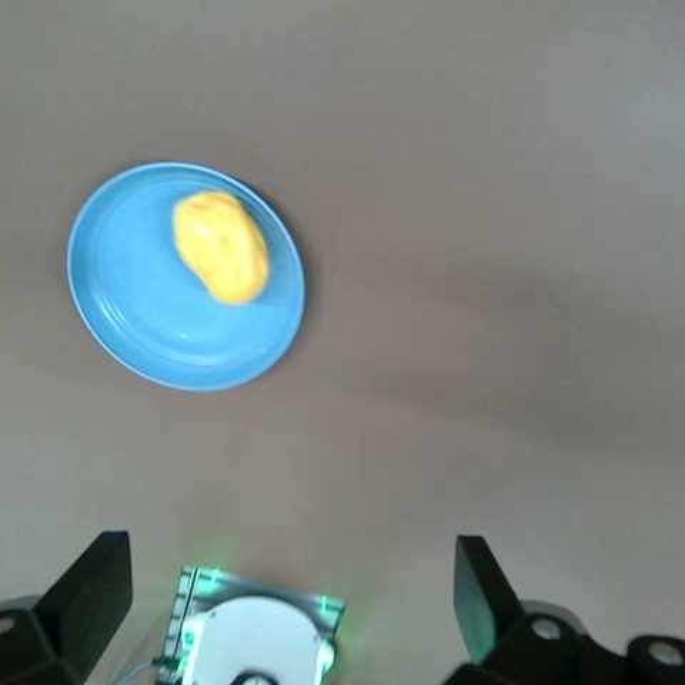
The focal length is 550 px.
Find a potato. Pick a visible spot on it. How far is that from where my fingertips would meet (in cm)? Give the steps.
Where the fingertips would meet: pixel (298, 545), depth ≈ 16.4 cm
Potato: pixel (220, 247), depth ≈ 41.4 cm
Forward = object depth - fingertip depth = 41.4 - 16.4 = 25.0 cm
Right of the fingertips ≈ -7.5 cm
Down from the fingertips ≈ -13.2 cm
Distance = √(forward² + right² + down²) = √(25.0² + (-7.5)² + (-13.2)²) = 29.2 cm
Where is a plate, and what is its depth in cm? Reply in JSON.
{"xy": [161, 336], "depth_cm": 49.6}
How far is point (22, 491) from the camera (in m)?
0.590
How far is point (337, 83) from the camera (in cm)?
40.9
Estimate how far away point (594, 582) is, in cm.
60.7
